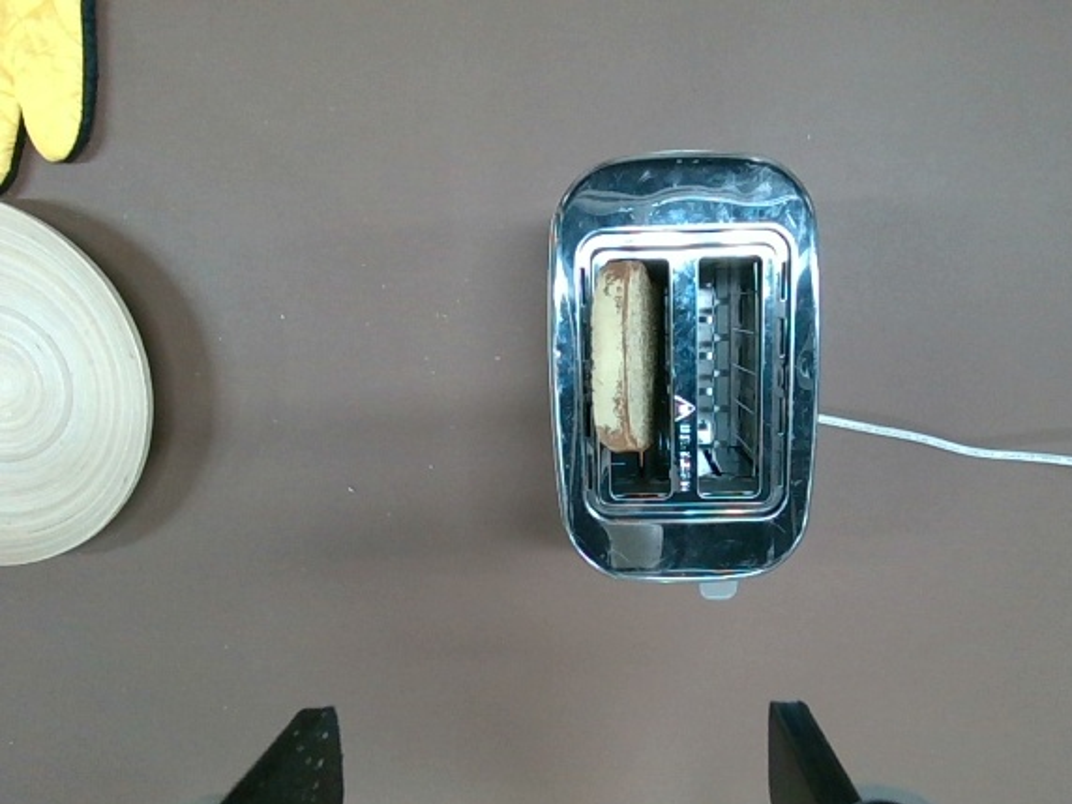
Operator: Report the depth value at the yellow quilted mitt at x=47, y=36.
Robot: Somewhere near 55.6 centimeters.
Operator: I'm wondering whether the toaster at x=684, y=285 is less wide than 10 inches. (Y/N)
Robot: Y
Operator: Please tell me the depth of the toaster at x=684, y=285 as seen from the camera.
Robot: Depth: 40.9 centimeters.
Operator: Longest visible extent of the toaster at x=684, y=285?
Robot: 24.5 centimeters end to end.
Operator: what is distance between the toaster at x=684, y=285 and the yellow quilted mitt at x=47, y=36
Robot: 54.6 centimeters or so.
